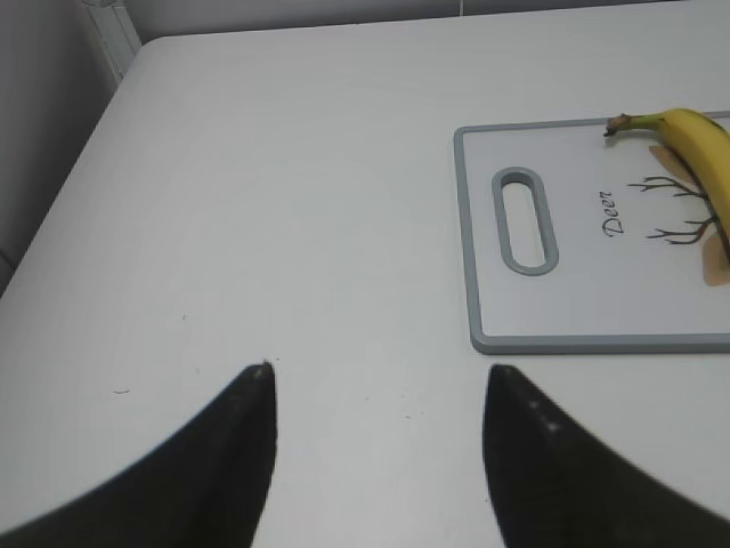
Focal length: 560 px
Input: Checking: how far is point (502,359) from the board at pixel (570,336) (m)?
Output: Approx. 0.047 m
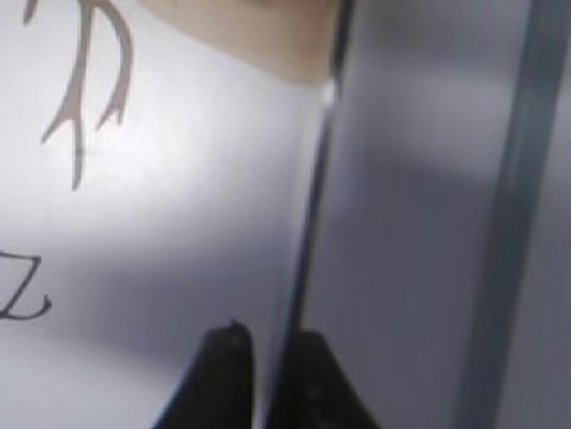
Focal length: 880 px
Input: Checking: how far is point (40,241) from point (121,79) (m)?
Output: Approx. 0.037 m
